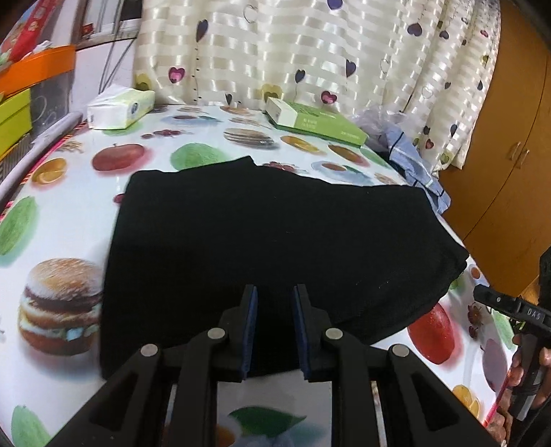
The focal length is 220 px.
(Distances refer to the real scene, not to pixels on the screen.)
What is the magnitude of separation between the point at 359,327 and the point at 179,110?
0.518 meters

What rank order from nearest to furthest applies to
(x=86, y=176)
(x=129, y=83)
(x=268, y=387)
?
(x=268, y=387) < (x=86, y=176) < (x=129, y=83)

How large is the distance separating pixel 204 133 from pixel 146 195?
0.678ft

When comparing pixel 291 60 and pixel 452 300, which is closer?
pixel 452 300

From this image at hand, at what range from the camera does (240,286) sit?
0.146 metres

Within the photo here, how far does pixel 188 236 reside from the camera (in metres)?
0.164

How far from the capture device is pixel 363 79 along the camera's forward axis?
1.865 ft

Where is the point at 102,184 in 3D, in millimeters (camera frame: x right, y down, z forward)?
(-196, -48, 193)

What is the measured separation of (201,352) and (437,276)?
26.2 cm

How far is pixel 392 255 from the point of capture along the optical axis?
0.693 ft

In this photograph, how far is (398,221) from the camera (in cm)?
25.8

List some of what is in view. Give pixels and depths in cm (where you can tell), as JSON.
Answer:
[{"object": "crumpled blue garment", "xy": [417, 163], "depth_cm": 54.4}, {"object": "flat green box", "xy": [317, 121], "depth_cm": 45.7}, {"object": "folded black pants", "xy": [270, 238], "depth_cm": 18.5}, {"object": "tissue pack", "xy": [120, 109], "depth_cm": 27.7}, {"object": "heart-patterned curtain", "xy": [313, 40]}]

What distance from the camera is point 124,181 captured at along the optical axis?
0.205 m

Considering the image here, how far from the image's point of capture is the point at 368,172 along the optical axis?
413 millimetres

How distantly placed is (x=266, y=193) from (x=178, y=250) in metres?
0.110

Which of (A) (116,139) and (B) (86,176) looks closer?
(B) (86,176)

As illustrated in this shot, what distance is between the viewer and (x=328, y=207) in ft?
0.785

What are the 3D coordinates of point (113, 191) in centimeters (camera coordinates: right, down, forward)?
(-17.3, -3.6, 19.0)
